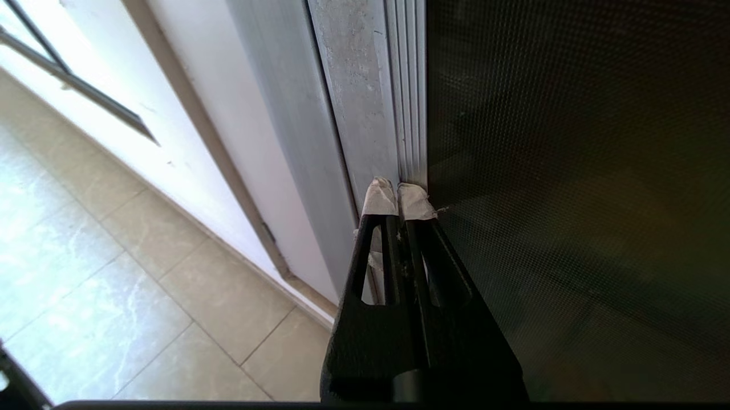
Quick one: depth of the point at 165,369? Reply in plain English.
4.6 ft, roughly.
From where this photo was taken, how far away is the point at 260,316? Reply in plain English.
Looks like 4.8 ft.
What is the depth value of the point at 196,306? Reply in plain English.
I'd estimate 5.0 ft.
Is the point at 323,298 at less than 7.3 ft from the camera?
Yes.
